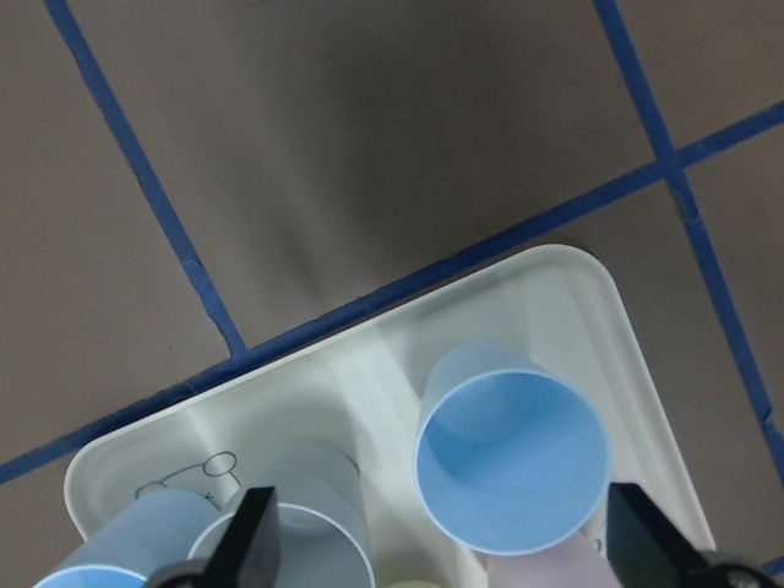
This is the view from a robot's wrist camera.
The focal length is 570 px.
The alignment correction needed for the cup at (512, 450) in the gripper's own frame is 0.041 m to the right and 0.023 m down.
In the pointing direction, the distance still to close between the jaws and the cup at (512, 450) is 0.097 m.
